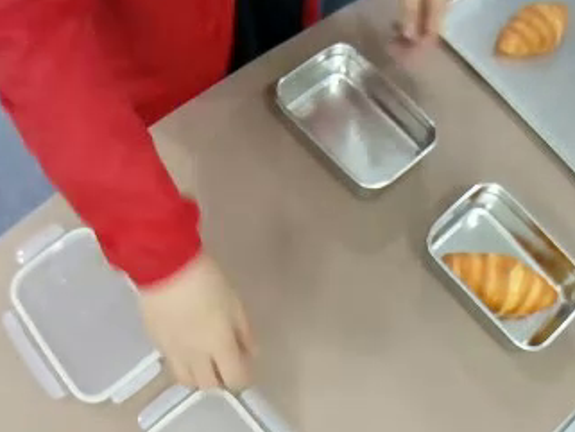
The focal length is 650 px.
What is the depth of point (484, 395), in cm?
73.2
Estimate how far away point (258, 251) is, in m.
0.735
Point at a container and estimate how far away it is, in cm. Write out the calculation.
Position in the image: (353, 115)
Edges: (305, 63), (408, 170)
Size in pixels = √((408 - 305)² + (170 - 63)²) = 149 px
Actual size ≈ 18.5 cm
Distance = focal length × actual size / size in pixels = 650 × 18.5 / 149 = 80.7 cm
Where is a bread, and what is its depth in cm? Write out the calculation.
Position in the image: (500, 280)
Edges: (481, 300), (517, 259)
Size in pixels = √((517 - 481)² + (300 - 259)²) = 55 px
Actual size ≈ 6.3 cm
Distance = focal length × actual size / size in pixels = 650 × 6.3 / 55 = 74.5 cm
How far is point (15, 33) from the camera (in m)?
0.455
